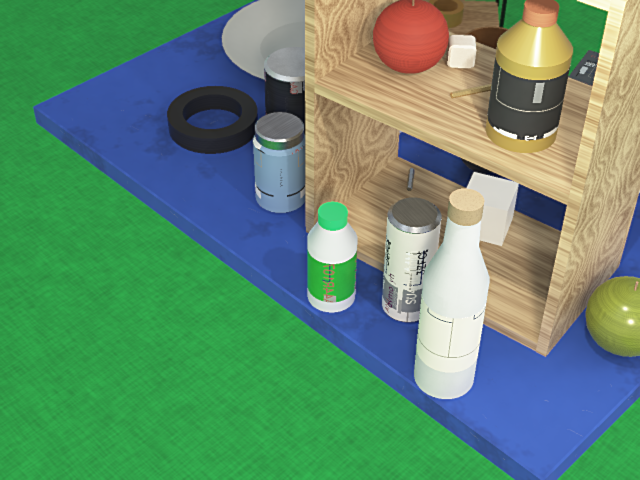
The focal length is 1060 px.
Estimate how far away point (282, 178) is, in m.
1.202
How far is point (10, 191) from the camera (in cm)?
270.4
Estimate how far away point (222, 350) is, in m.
2.310
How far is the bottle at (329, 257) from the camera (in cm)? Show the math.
Real size ≈ 5.0 cm
Endpoints: (307, 257), (356, 257)
Apparent size = 356 − 307 = 49 px
Distance = focal length × real size ÷ apparent size = 1060 × 5.0 ÷ 49 = 108.2 cm
